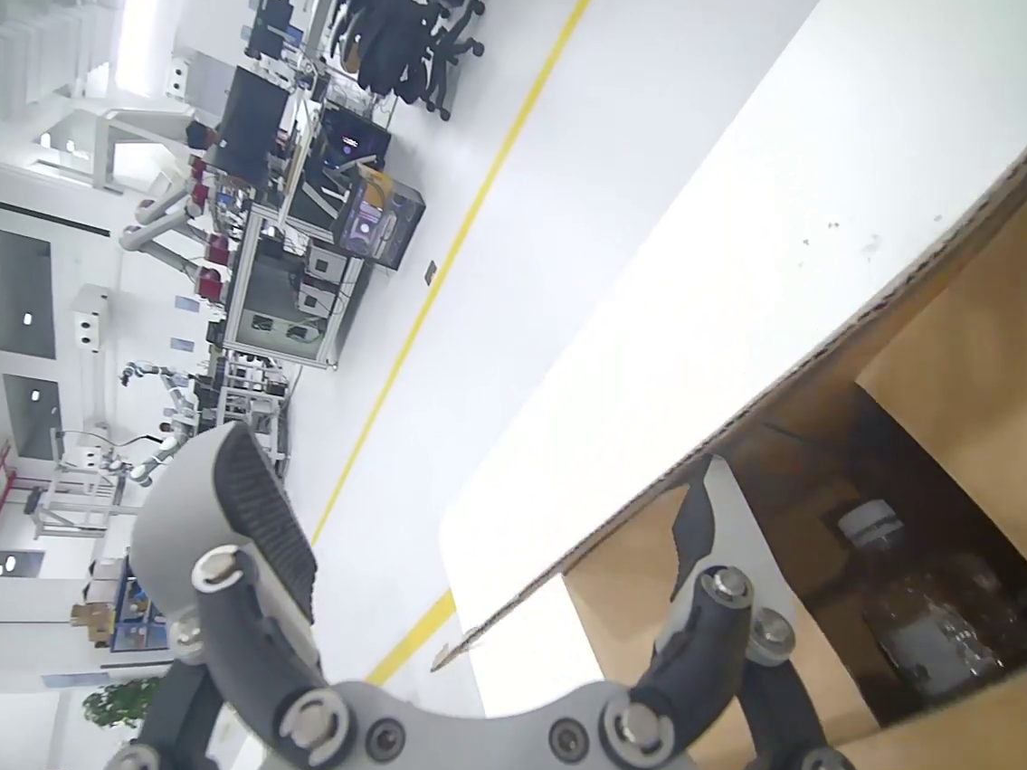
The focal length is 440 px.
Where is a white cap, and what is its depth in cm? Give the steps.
Pixel: (871, 519)
Endpoints: (844, 534), (893, 510)
Size in the image = √((893 - 844)² + (534 - 510)²) = 55 px
True size ≈ 2.9 cm
Depth = focal length × true size / size in the image = 440 × 2.9 / 55 = 23.2 cm
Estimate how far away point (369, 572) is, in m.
2.488
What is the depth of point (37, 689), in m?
4.379
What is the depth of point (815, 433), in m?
0.218
